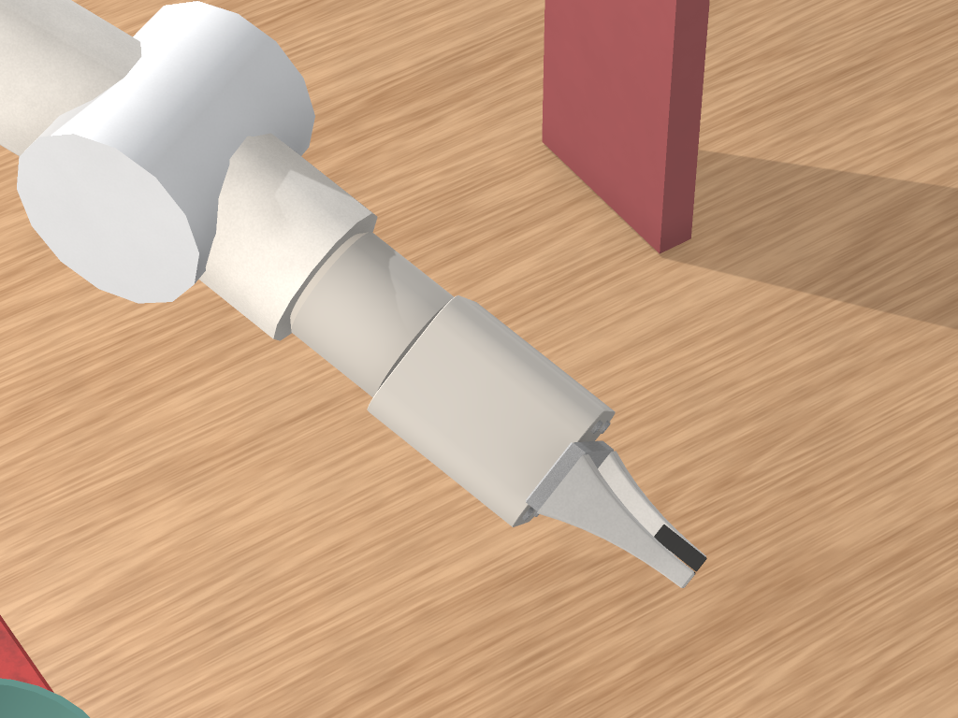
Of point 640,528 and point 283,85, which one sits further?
point 283,85

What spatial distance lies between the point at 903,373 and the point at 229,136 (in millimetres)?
1479

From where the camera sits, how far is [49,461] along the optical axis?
219.6 cm

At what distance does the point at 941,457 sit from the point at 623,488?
1.331 m

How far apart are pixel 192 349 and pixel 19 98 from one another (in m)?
1.437

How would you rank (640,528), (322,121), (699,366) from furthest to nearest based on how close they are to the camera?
(322,121), (699,366), (640,528)

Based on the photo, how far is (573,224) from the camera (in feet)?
7.872

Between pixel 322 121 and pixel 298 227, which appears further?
pixel 322 121

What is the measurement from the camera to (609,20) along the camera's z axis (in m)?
2.267

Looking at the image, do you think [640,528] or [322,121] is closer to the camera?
[640,528]

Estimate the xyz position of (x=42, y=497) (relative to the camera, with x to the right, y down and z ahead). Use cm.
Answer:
(-36.5, 11.6, 216.8)

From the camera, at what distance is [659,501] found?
2164mm

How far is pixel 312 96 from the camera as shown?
252.7cm

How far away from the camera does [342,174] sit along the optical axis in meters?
2.448

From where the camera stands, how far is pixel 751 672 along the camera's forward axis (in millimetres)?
2040

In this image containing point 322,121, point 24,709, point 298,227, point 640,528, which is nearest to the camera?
point 640,528

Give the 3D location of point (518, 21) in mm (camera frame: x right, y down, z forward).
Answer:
(40, -339, 2607)

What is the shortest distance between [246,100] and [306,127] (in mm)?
33

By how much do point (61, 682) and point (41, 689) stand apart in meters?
1.051

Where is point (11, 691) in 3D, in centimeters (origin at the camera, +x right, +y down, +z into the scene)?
(-18.1, 12.9, 100.4)

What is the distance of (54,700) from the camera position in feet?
3.277

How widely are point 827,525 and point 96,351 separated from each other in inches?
25.87

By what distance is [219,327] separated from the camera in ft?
7.569
